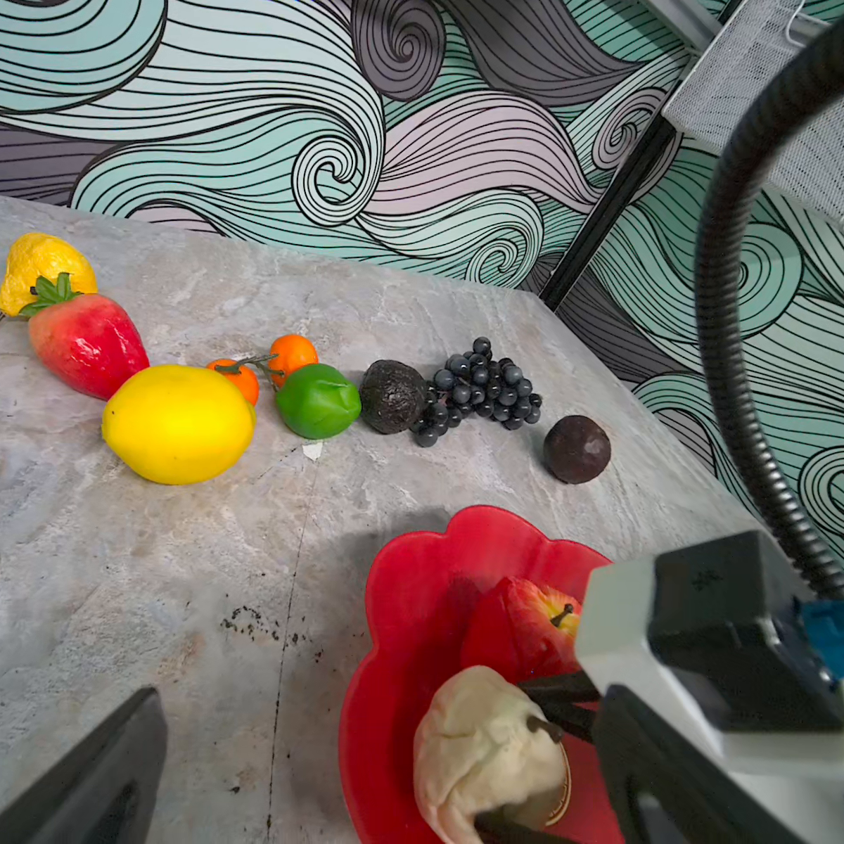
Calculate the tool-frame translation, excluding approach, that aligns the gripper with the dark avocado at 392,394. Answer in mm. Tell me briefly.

The gripper should go 14 mm right and 54 mm down.

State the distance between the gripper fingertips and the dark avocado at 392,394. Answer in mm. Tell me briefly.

It measures 293 mm.

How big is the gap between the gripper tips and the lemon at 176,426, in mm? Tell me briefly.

It's 214 mm.

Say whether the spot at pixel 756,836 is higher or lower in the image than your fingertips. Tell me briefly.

The spot at pixel 756,836 is lower in the image.

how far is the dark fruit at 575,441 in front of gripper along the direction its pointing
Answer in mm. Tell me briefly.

Around 331 mm forward.

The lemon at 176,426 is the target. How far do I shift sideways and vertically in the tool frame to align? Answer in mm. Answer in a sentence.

It's 112 mm left and 28 mm down in the gripper's frame.

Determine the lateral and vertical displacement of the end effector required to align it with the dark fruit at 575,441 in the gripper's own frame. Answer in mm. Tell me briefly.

Shift 188 mm right and 118 mm down.

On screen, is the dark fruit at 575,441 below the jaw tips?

No.

